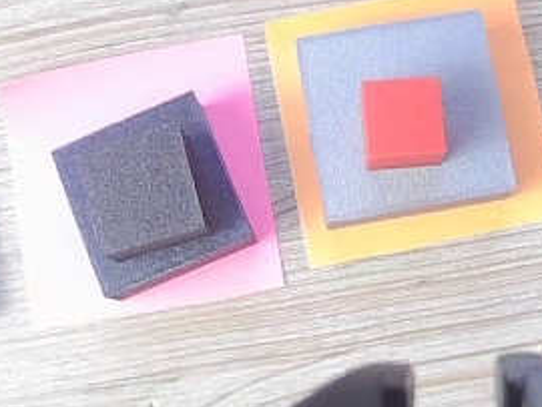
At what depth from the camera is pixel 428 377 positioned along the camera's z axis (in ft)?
0.98

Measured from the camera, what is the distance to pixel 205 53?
0.34 m

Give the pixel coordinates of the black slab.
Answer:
(225, 237)

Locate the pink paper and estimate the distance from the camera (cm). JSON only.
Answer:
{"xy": [233, 81], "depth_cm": 33.0}

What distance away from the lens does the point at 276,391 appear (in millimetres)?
324

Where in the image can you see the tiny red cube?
(404, 121)

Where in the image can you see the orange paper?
(534, 103)

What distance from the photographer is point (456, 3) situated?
29.5 centimetres

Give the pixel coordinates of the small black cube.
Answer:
(131, 189)

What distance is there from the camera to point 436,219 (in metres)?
0.30

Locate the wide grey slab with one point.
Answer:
(470, 163)
